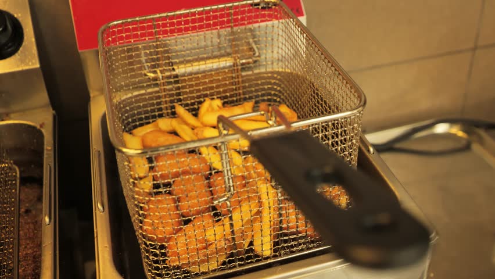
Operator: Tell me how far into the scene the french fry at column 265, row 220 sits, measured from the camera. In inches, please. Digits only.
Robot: 25.7
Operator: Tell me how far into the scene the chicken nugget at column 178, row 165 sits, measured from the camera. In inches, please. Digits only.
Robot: 24.5
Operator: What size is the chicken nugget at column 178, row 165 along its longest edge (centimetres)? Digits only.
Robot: 4.9
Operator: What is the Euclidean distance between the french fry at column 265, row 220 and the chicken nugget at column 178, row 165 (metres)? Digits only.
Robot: 0.093
